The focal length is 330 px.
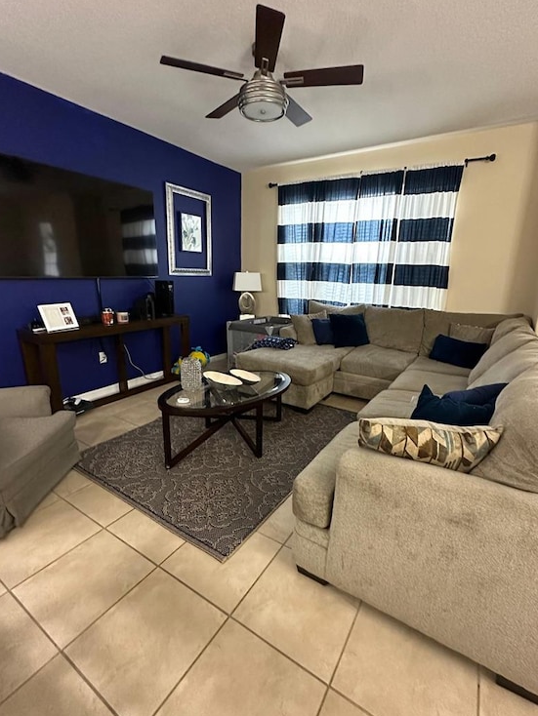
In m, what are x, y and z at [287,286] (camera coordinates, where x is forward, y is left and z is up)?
(4.53, -0.26, 0.99)

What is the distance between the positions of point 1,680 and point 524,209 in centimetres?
453

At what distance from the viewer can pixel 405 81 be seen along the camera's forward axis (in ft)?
7.64

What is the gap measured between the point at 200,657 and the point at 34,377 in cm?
251

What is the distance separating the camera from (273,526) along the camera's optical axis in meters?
1.71

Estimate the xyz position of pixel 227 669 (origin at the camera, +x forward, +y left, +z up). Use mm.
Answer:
(1103, 135, -1034)

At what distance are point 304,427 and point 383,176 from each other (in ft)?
9.54

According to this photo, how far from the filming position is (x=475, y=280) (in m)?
3.39

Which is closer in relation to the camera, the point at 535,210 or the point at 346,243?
the point at 535,210

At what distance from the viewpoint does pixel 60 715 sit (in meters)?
0.99

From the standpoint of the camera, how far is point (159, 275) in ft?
12.3

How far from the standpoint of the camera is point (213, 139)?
3.48m

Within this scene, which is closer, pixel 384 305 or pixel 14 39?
pixel 14 39

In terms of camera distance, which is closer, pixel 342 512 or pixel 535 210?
pixel 342 512

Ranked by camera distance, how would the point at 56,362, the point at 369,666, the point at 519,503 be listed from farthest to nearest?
the point at 56,362 → the point at 369,666 → the point at 519,503

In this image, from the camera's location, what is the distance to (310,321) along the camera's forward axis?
367 cm

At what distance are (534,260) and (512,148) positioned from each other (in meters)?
1.06

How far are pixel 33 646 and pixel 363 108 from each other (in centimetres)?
383

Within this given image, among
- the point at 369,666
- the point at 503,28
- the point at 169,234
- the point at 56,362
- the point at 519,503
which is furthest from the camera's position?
the point at 169,234

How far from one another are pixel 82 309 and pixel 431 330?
3.39m

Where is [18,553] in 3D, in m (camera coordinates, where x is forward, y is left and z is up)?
(1.53, 1.15, -0.90)

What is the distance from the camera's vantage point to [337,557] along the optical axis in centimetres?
126

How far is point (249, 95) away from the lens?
1.80 meters
